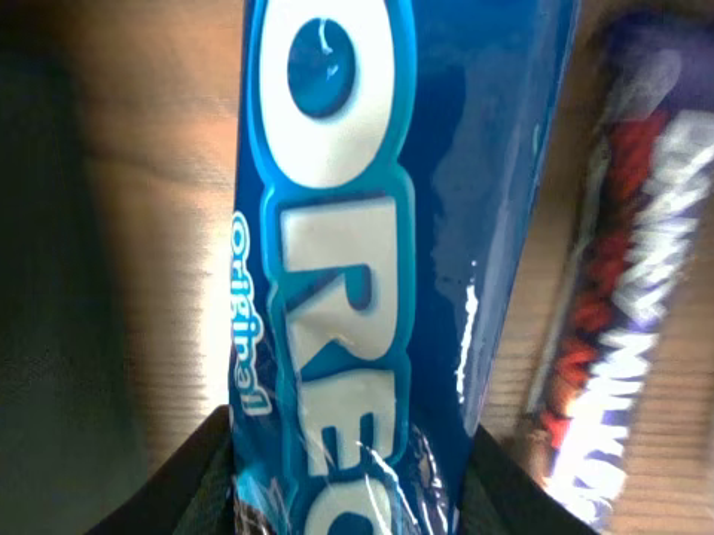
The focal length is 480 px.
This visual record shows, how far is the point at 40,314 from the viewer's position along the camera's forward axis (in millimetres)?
124

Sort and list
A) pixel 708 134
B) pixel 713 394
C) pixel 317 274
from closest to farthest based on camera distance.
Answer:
1. pixel 317 274
2. pixel 708 134
3. pixel 713 394

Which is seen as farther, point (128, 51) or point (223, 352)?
point (223, 352)

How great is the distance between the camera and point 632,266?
100 millimetres

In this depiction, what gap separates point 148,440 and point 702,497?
0.173 m

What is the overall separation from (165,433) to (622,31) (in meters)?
0.168

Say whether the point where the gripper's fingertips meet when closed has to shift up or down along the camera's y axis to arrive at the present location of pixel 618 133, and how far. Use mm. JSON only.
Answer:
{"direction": "up", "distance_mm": 62}

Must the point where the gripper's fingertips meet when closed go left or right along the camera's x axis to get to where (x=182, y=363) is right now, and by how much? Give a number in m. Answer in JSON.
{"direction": "left", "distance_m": 0.051}

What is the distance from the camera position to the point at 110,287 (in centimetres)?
14.6

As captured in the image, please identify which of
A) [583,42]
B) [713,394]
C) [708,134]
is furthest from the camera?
[713,394]

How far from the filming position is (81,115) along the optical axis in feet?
0.434

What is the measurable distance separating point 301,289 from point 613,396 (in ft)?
0.256

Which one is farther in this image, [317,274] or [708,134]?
[708,134]

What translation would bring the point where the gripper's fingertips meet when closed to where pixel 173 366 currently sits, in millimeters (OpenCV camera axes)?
(-54, -3, 57)

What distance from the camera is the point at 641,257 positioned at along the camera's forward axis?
0.325 ft

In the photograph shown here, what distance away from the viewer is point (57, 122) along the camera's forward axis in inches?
4.99

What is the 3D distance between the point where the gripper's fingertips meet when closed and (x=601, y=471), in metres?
0.065

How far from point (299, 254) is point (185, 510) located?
3.7cm

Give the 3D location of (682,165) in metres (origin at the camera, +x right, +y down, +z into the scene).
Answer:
(0.062, -0.019, 0.094)

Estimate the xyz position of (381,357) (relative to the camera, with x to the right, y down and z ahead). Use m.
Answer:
(0.003, 0.012, 0.067)

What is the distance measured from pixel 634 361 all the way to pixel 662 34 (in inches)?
2.57

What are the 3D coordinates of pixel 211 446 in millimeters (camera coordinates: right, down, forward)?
(-23, 29, 76)

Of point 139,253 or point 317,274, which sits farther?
point 139,253

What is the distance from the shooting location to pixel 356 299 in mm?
67

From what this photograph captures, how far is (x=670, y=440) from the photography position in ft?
0.462

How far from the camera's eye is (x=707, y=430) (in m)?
0.139
